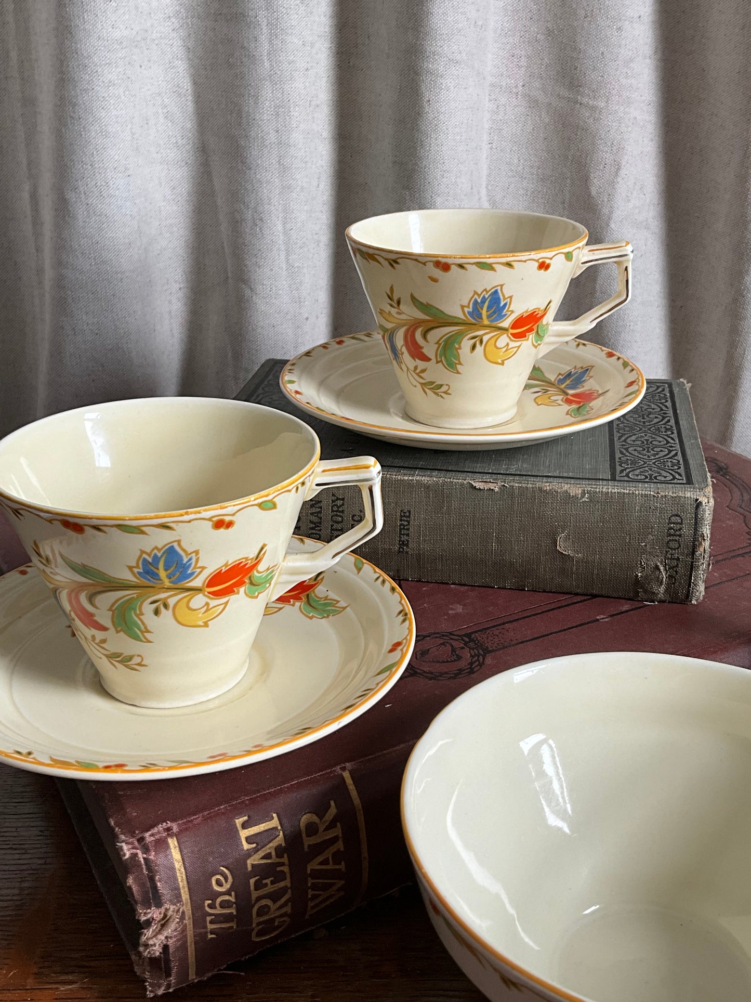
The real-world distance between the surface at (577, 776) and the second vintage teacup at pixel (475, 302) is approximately 7 inches.
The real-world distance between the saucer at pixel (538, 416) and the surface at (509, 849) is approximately 8 inches.
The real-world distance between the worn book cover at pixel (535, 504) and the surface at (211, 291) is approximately 12 inches.
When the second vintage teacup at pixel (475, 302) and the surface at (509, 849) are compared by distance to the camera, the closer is the surface at (509, 849).
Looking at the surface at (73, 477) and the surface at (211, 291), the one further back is the surface at (211, 291).
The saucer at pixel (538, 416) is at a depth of 24 inches.
